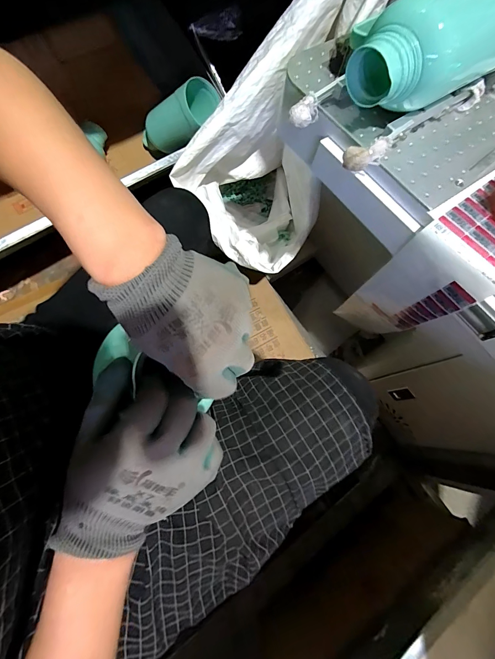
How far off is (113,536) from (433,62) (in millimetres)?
579

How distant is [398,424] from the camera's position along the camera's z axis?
855 mm

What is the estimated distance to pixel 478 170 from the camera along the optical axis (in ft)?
1.404

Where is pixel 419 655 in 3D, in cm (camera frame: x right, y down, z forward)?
(17.3, 32.1, 41.6)

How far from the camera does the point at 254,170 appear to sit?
99.5 cm

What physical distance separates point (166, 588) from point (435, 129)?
678mm

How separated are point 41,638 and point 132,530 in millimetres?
94

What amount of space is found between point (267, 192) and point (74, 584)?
1.156 meters

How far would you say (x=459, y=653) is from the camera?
419 millimetres

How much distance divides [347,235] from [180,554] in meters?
0.850

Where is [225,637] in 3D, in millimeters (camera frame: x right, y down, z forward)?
(-52, 597, 786)

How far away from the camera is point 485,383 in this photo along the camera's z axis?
1.717ft

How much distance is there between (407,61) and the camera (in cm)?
34.5

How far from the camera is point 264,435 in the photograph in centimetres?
41.0

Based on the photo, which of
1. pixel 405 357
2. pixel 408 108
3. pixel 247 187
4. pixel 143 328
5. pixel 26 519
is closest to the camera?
pixel 143 328

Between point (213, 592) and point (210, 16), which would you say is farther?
point (210, 16)

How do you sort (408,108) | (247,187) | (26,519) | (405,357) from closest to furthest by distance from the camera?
1. (26,519)
2. (408,108)
3. (405,357)
4. (247,187)

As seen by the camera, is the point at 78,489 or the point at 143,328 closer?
the point at 143,328

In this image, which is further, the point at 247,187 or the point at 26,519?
the point at 247,187

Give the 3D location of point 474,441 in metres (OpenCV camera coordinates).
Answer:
(0.407, 0.184, 0.662)

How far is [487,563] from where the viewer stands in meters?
0.447

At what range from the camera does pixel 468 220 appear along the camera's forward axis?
1.359 ft

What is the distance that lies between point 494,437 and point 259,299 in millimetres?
579
